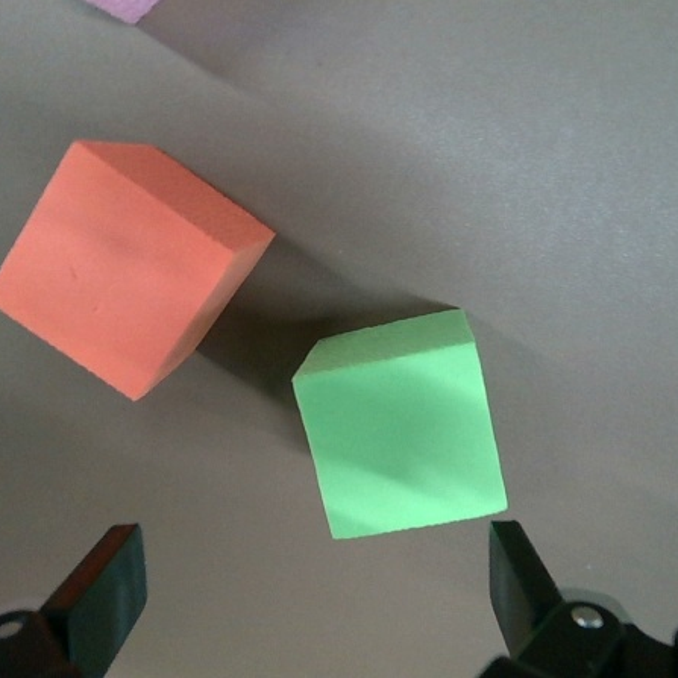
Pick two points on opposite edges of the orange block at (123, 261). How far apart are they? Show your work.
Actual span ≈ 7.8 cm
Edge pixels: (61, 351), (187, 170)
Span in pixels = √((187 - 61)² + (351 - 170)²) = 221 px
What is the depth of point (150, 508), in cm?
26.9
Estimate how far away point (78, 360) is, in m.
0.190
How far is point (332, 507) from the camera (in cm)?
19.6
